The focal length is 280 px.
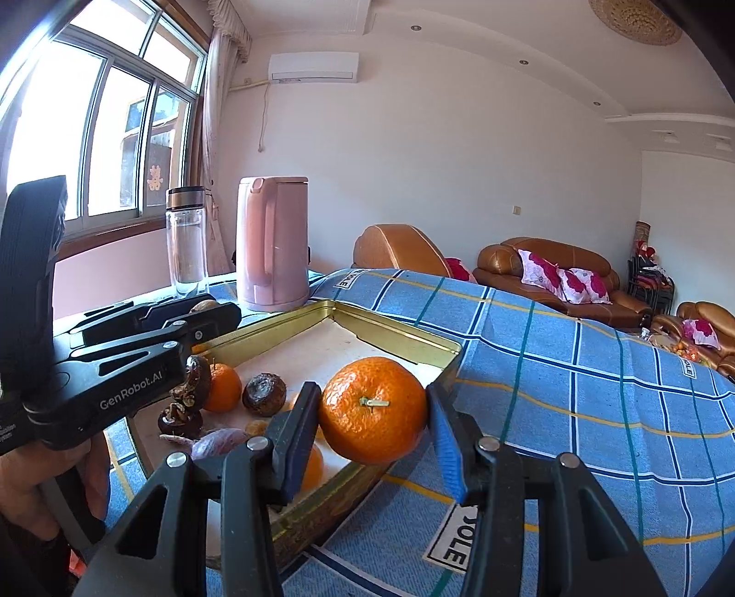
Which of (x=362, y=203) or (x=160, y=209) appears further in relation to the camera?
(x=362, y=203)

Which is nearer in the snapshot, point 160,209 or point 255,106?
point 160,209

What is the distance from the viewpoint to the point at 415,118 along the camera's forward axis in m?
2.097

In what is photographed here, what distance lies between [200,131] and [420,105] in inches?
76.09

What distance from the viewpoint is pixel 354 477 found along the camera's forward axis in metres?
0.142

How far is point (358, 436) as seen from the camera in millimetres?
93

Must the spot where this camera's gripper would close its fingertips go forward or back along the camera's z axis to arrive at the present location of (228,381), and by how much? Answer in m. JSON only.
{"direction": "forward", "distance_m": 0.089}

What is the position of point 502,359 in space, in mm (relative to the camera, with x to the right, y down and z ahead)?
(166, 55, 326)

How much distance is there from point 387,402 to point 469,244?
2780mm

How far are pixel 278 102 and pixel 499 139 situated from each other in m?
2.146

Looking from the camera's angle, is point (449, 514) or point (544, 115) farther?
point (544, 115)

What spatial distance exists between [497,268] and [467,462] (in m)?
2.577

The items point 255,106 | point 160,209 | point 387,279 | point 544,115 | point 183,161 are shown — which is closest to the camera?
point 387,279

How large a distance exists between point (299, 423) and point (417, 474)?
0.472ft

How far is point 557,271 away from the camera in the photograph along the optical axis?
215.3 centimetres

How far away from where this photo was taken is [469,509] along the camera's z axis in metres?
0.151

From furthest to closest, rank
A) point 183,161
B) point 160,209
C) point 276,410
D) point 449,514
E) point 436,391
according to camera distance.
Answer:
point 183,161, point 160,209, point 276,410, point 449,514, point 436,391

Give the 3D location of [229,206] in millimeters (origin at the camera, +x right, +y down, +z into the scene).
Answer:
(-1305, -1012, 2243)

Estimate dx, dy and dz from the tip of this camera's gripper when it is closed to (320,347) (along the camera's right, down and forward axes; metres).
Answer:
(-0.063, 0.002, 0.211)

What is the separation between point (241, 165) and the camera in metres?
2.107

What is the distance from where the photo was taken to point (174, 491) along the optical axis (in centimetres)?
4.8

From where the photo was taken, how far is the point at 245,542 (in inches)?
1.52

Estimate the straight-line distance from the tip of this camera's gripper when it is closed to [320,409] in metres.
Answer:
0.033

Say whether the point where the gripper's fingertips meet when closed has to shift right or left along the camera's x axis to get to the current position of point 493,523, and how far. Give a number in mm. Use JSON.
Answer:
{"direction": "right", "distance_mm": 25}

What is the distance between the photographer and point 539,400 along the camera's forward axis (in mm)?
262

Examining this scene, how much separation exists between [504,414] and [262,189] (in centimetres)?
40.0

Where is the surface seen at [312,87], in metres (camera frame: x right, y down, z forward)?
(-0.523, -2.057, 1.880)
